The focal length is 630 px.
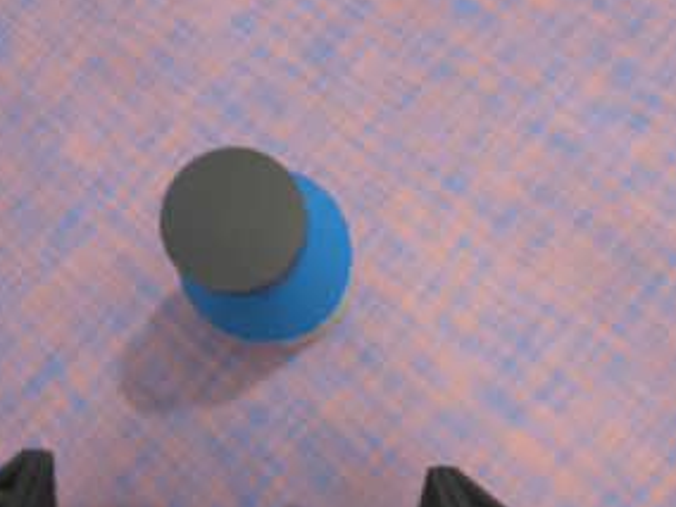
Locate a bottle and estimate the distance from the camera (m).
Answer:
[253,243], 0.125 m

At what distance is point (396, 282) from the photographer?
0.277 metres

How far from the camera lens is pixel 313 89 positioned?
290 millimetres

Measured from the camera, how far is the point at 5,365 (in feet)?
0.895

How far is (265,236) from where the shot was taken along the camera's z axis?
0.125 meters

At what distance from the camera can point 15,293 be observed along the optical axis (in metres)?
0.277

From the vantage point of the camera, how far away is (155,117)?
28.9cm
